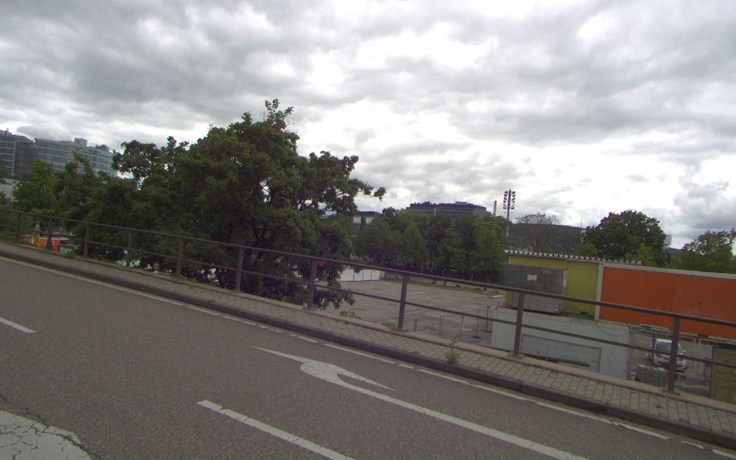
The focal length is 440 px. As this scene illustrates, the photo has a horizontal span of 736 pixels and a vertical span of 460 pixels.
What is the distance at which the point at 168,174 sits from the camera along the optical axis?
14.9 m

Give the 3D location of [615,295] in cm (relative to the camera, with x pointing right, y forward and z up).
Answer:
(1109, 1939, -284)

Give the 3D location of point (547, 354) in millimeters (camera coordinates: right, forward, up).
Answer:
(8557, 20589, -5735)

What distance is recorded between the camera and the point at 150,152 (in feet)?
51.4

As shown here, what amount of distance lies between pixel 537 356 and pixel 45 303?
60.3 ft

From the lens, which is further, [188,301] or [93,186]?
[93,186]

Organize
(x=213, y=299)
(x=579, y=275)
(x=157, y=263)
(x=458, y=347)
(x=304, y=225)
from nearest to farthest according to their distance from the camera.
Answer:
1. (x=213, y=299)
2. (x=304, y=225)
3. (x=157, y=263)
4. (x=579, y=275)
5. (x=458, y=347)

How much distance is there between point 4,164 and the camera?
5750cm

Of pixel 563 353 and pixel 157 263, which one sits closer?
pixel 157 263

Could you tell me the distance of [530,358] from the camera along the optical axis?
65.1ft

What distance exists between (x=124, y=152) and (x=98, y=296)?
993 centimetres

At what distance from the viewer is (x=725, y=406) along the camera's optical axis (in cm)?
1724

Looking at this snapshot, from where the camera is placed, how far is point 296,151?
14.7 meters

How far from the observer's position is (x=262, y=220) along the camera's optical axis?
12.4m

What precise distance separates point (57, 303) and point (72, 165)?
8.60m

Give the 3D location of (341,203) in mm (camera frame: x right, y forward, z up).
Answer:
(-912, 15262, 883)

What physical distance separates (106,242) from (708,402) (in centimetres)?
2515

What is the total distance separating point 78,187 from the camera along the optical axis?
1430 cm

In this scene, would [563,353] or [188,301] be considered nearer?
[188,301]

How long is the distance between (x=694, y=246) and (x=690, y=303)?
60870 mm

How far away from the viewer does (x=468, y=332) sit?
3264cm

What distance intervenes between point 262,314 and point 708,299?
61.4ft

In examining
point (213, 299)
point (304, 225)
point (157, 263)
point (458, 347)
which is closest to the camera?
point (213, 299)
